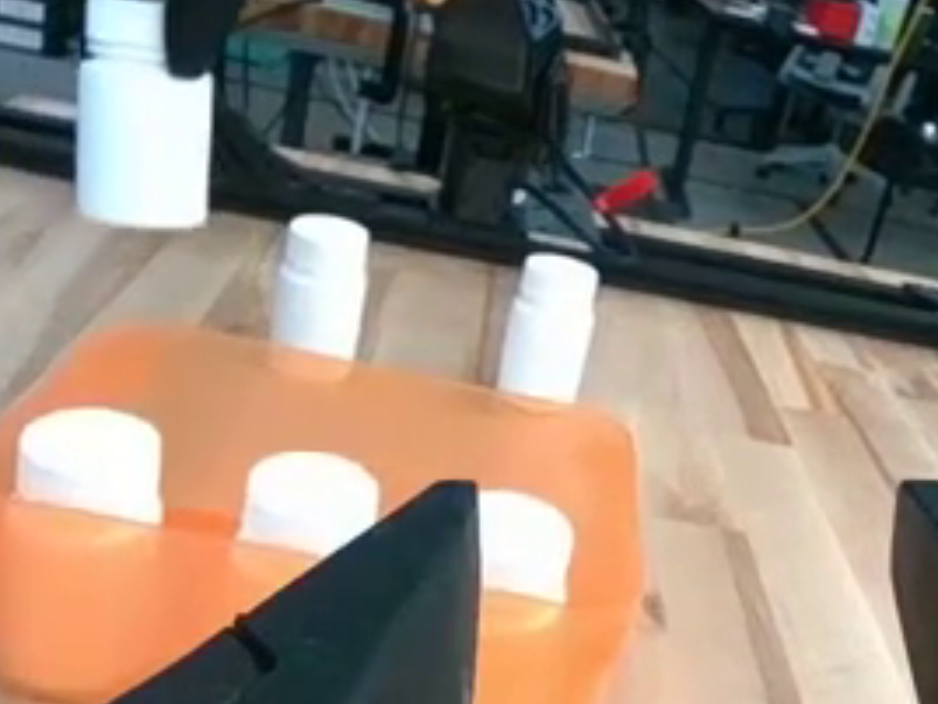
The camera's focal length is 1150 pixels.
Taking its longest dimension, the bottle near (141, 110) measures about 7 cm.
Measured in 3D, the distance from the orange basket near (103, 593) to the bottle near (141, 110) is 16 cm.
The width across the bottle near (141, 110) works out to 4 cm.
